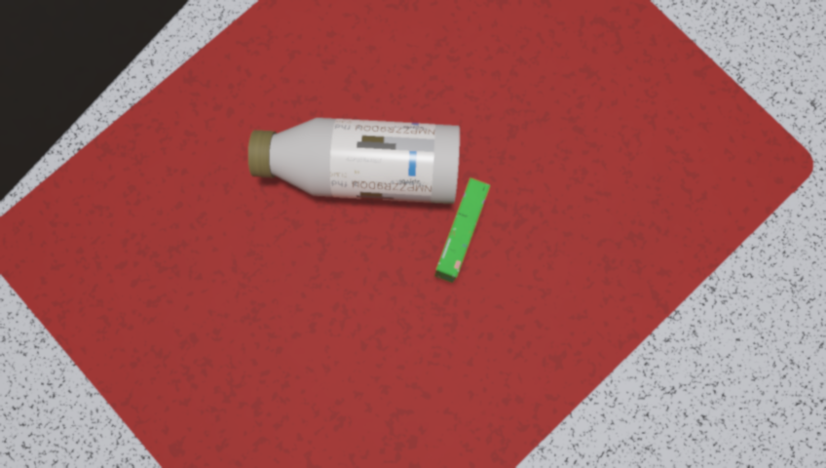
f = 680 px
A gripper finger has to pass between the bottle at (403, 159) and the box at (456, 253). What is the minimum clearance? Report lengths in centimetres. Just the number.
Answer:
0.4
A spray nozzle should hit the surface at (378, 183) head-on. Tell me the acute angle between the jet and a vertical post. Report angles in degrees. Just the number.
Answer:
50
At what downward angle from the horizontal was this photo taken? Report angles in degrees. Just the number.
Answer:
81
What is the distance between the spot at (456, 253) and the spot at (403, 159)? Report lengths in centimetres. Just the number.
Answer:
6.5
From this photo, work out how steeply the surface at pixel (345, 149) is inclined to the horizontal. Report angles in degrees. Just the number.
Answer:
2
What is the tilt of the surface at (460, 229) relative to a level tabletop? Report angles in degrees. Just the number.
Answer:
0
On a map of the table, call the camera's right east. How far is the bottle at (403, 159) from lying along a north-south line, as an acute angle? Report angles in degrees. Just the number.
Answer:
87
